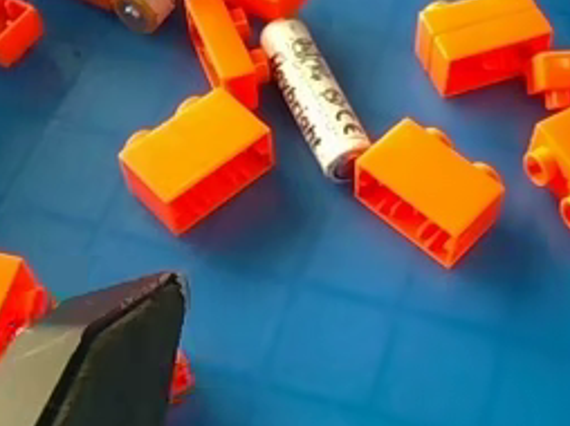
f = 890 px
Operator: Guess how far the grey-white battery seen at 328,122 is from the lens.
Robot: 0.200 meters
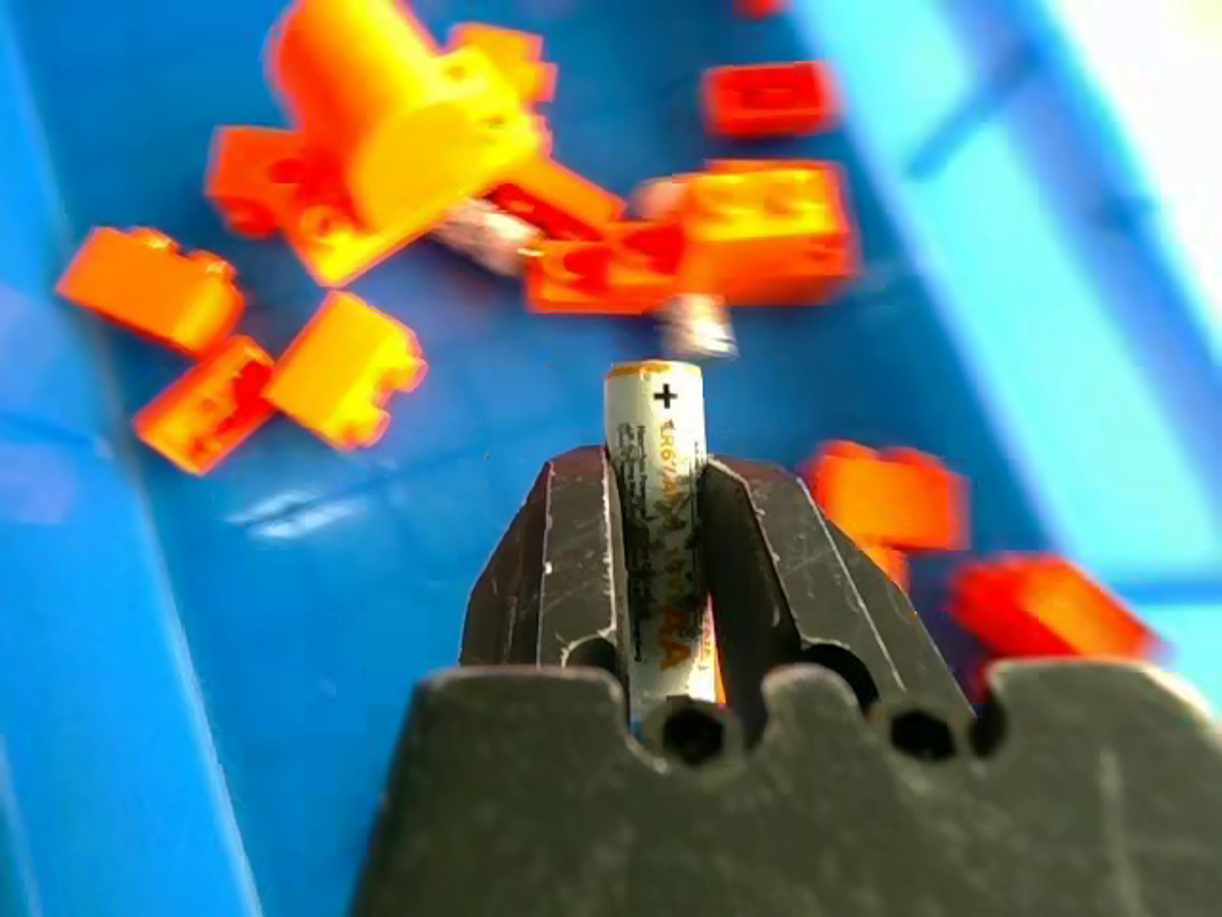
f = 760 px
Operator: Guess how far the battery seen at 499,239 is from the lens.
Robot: 0.178 meters
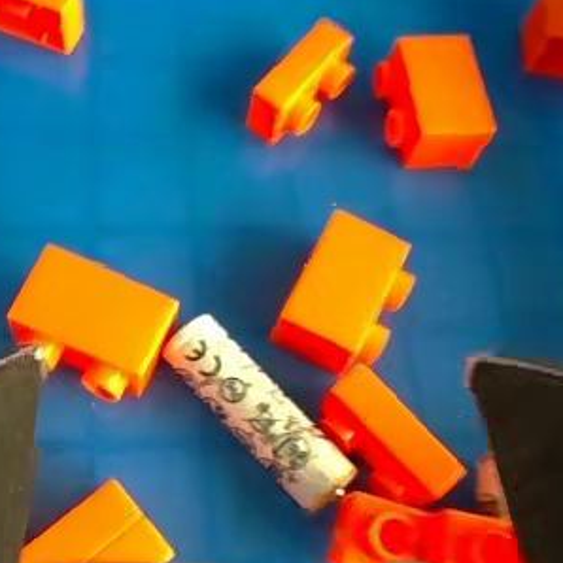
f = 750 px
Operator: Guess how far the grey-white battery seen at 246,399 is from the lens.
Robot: 0.156 meters
